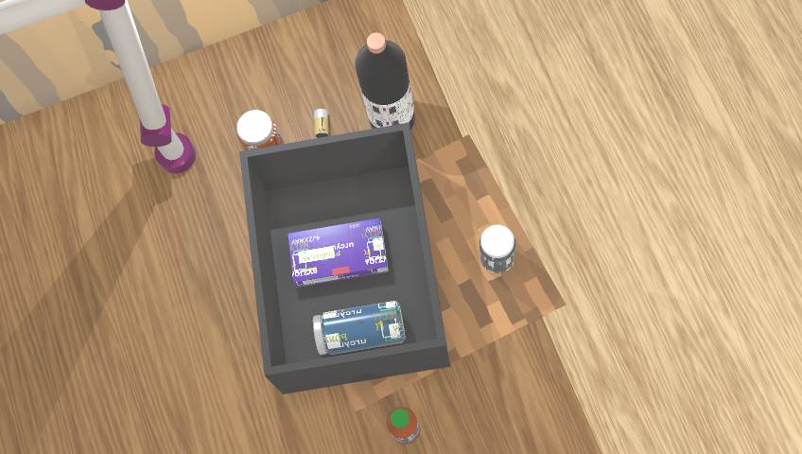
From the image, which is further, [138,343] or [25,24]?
[138,343]

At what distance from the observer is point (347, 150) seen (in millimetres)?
2023

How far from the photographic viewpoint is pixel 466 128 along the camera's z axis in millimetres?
3128

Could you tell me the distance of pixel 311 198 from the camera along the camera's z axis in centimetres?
212.8

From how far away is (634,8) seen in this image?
3.203m

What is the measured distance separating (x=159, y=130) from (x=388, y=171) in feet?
1.397

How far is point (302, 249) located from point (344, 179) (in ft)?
0.547

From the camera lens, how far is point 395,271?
2.069m

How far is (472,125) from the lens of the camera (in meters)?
3.130

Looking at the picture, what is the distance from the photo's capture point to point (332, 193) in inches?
83.78

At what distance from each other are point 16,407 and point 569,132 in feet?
5.452

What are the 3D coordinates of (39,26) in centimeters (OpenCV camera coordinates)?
(-63.2, -35.1, 199.4)

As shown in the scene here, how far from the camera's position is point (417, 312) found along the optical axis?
204.2cm

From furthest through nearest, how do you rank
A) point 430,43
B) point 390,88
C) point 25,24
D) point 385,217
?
point 430,43 > point 385,217 > point 390,88 > point 25,24

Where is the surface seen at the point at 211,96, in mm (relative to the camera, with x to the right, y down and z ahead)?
(-368, -255, 2216)

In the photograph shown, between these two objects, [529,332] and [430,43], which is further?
[430,43]

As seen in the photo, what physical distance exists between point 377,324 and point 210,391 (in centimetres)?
33.0

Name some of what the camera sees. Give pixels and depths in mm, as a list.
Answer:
- battery (321, 123): 2150 mm
- jar (497, 249): 1963 mm
